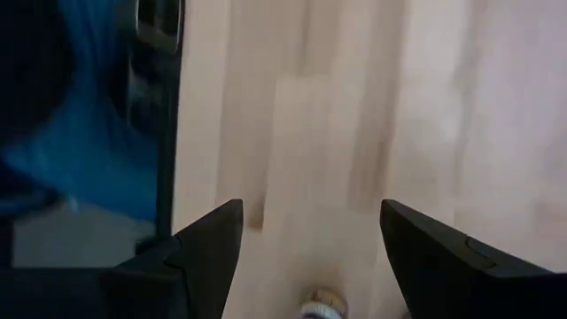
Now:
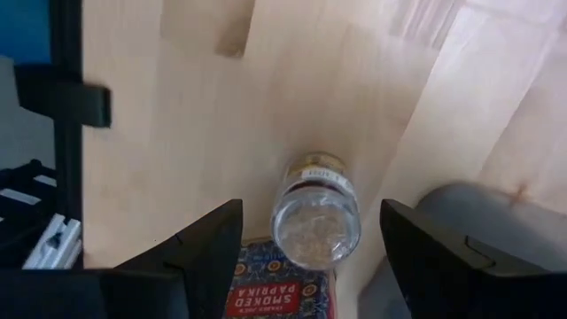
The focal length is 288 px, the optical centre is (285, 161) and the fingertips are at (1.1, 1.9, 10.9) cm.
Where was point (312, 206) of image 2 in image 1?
out of view
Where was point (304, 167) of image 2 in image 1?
[304, 301]
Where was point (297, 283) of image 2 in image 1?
out of view
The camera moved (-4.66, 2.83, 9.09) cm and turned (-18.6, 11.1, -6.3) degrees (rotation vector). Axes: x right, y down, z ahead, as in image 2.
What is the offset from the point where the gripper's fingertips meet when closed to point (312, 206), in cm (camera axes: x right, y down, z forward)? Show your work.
Same point in image 1: out of view, so can't triangulate
Depth ≈ 12.0 cm
Right of the camera = (x - centre x) × depth / focal length = (312 - 285) × 12.0 / 288 = 1.1 cm
Down from the camera = (y - centre y) × depth / focal length = (206 - 161) × 12.0 / 288 = 1.9 cm
From the fingertips = (right, down, depth) - fingertips = (1.1, 1.9, 12.0) - (1.1, 1.9, 10.9) = (0.0, 0.0, 1.1) cm
Is that point where the fingertips would close? maybe
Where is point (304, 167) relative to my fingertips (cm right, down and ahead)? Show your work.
Same point in image 1: (304, 301)
Lens distortion: small
Without the rotation = (304, 301) rotated by (18.6, -11.1, 6.3) degrees = (239, 197)
Parallax in x = 239 - 304 = -65 px
Pixels from centre = 239 - 285 = -46 px
Depth = (focal length × move right - pixels from centre × move ahead) / parallax = (288 × (-4.66) - (-46) × 9.09) / (-65) = (-1342.08 - (-418.14)) / (-65) = -923.94 / (-65) = 14.2 cm
Right of the camera = (x - centre x) × depth / focal length = (304 - 285) × 14.2 / 288 = 0.9 cm
Down from the camera = (y - centre y) × depth / focal length = (167 - 161) × 14.2 / 288 = 0.3 cm
From the fingertips = (right, down, depth) - fingertips = (0.9, 0.3, 14.2) - (1.1, 1.9, 10.9) = (-0.2, -1.6, 3.3) cm
Is that point where the fingertips would close? no
